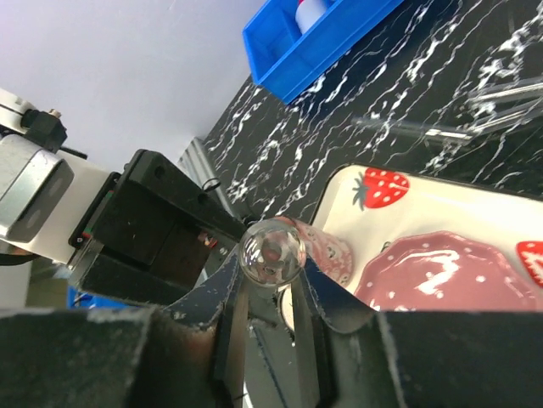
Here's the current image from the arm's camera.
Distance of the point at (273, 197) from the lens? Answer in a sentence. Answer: Measured from the camera, the point at (273, 197) is 61.7 centimetres away.
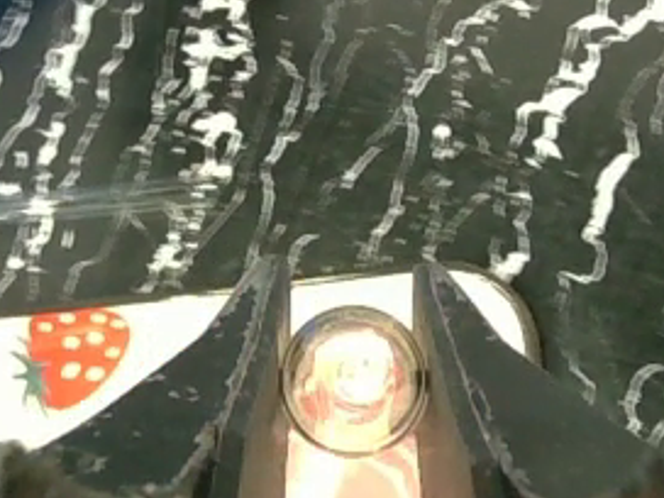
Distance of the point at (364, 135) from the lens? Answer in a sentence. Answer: Measured from the camera, the point at (364, 135) is 52.5 centimetres away.
